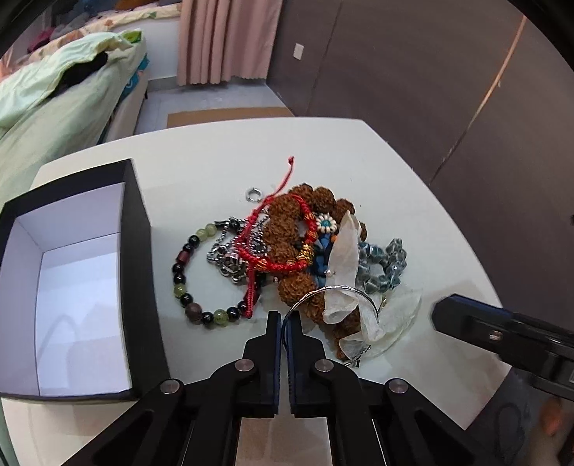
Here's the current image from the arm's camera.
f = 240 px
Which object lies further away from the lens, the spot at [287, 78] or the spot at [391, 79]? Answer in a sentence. My answer is the spot at [287, 78].
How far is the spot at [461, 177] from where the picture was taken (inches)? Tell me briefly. Close to 19 in.
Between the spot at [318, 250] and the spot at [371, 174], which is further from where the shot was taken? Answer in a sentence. The spot at [371, 174] is further away.
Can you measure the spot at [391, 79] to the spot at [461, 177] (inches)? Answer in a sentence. I get 15 in.
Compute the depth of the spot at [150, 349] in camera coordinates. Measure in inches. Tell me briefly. About 3 in.
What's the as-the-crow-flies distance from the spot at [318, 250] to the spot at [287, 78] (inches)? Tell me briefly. Roughly 56 in.
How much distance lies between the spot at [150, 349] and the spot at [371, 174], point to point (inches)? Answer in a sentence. The distance is about 9 in.
